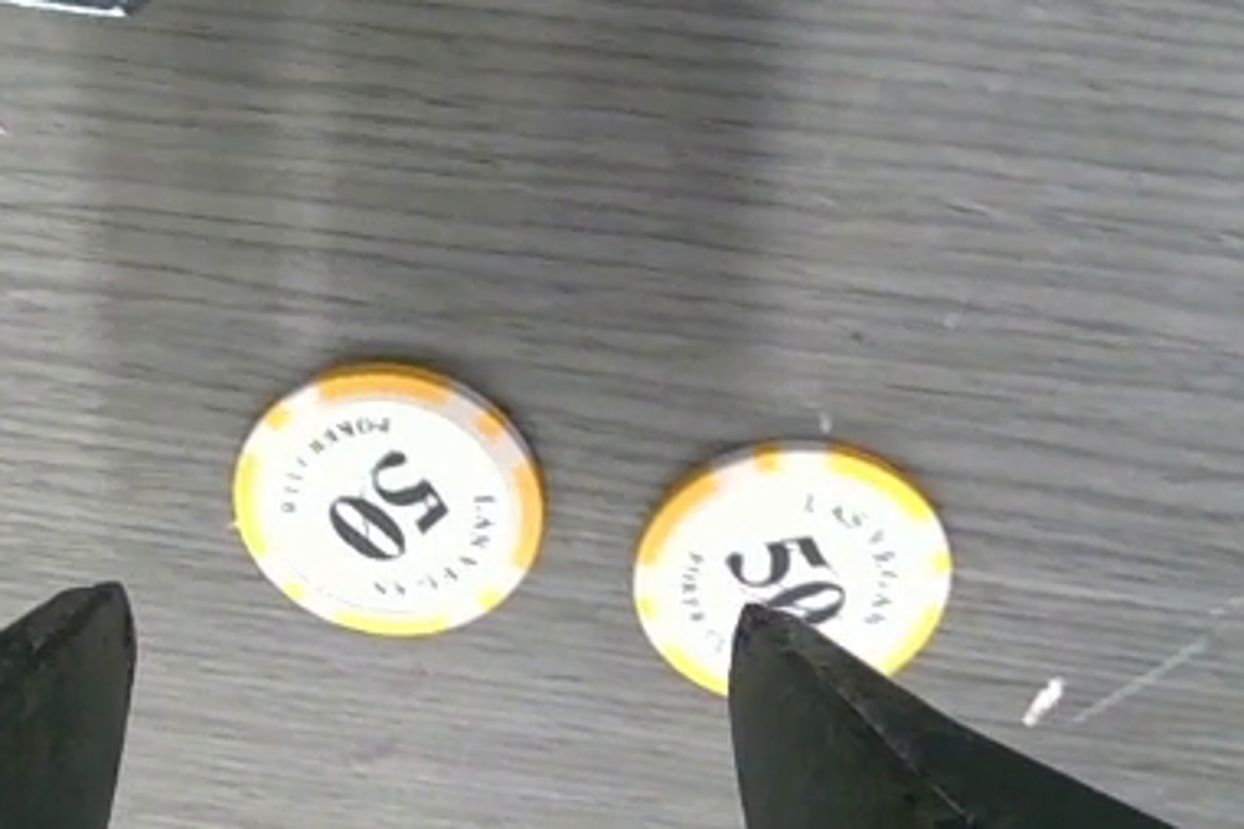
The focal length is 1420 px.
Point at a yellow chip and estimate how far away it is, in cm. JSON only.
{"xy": [386, 500], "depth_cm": 18.3}
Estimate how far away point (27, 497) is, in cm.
19.1
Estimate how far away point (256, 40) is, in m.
0.155
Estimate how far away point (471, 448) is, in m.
0.177
